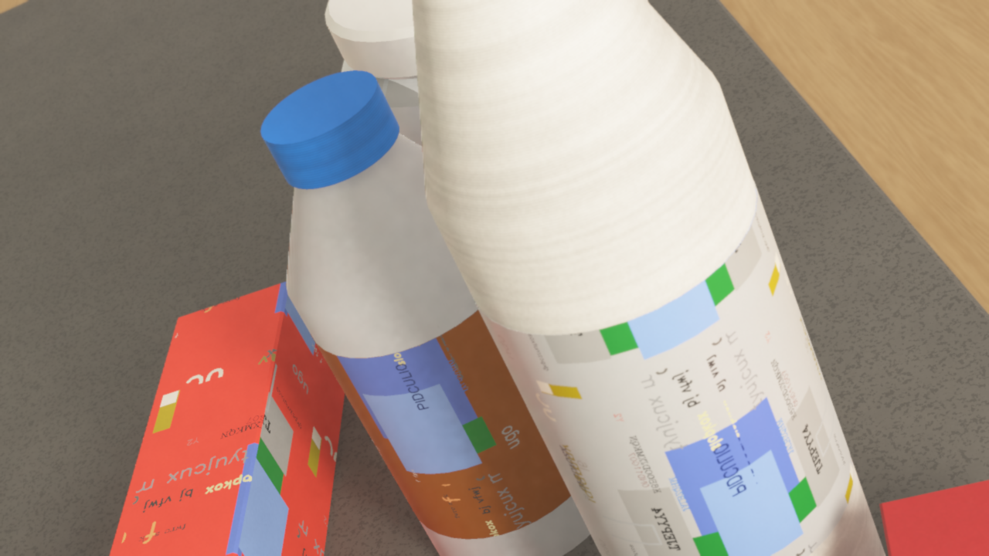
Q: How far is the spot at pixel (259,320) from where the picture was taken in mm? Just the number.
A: 474
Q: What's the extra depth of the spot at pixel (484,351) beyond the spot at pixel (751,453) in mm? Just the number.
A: 69
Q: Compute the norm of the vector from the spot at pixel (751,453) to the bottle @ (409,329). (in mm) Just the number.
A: 95
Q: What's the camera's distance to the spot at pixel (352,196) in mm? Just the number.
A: 357
